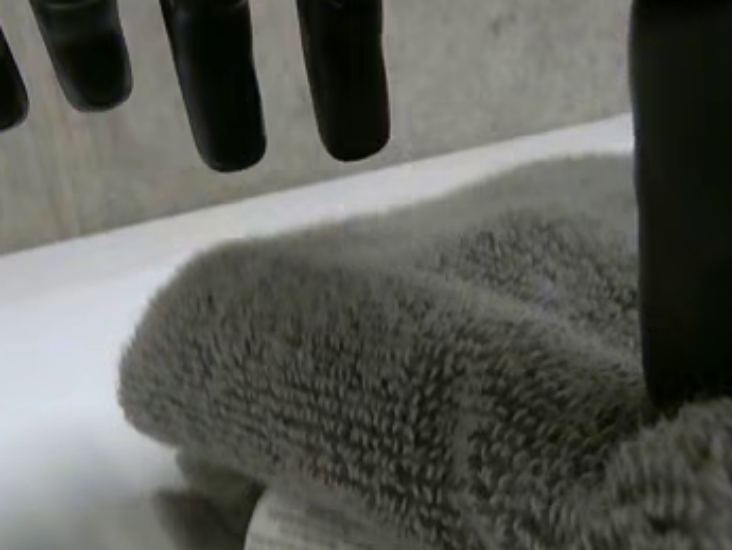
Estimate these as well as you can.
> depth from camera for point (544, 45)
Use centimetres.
That's 82 centimetres.
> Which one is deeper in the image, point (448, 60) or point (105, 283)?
Point (448, 60) lies farther out.
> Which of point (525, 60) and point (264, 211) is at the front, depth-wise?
Point (264, 211) is closer.
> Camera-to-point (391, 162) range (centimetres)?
It's roughly 75 centimetres from the lens.
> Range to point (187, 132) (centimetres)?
That's 65 centimetres.
